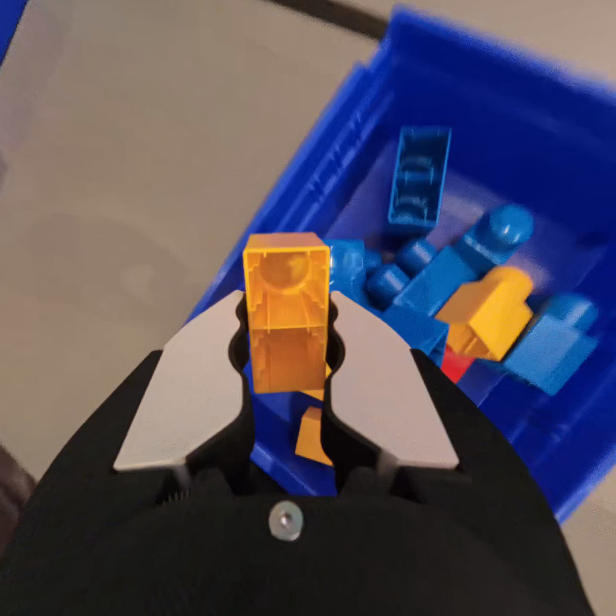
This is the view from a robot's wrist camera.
i need the depth for point (340, 359)
A. 0.05 m B. 0.09 m C. 0.16 m
Answer:
B
distance camera point (2, 187)
A. 0.57 m B. 0.35 m C. 0.92 m
Answer:
B
How far does point (94, 159) lie from the point of view of this shot?
A. 0.33 m B. 0.23 m
Answer:
A
Tell me the distance from the viewpoint to point (582, 531).
A. 0.39 m B. 0.23 m C. 0.14 m
Answer:
B
Work out how far point (580, 602) is from the camera's viewpoint.
A. 0.10 m B. 0.05 m
Answer:
B
What distance is point (294, 84) from the camera at?
A. 0.52 m B. 0.09 m C. 0.16 m D. 0.29 m
Answer:
D
